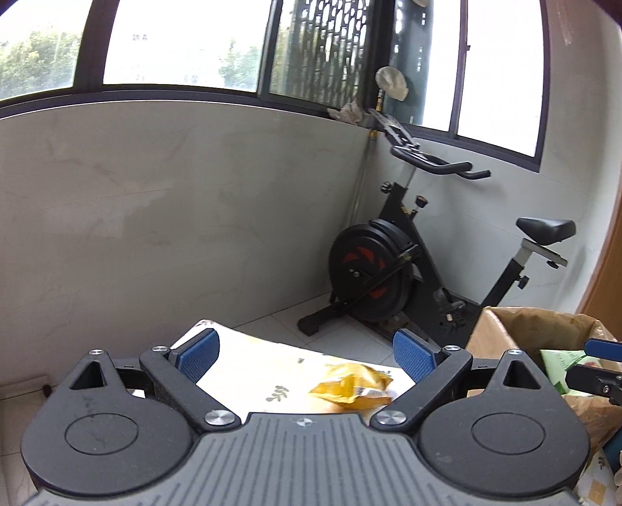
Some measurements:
Query: How far does the camera sit from point column 172, row 400?
Options: 1.8in | 2.6in
Result: 2.6in
Query: Need to know if point column 486, row 172 is further from the camera than point column 452, row 191.
Options: No | Yes
Result: No
Query: Estimate the distance from the camera to point column 265, row 56.
Options: 40.8in | 58.0in
Result: 40.8in
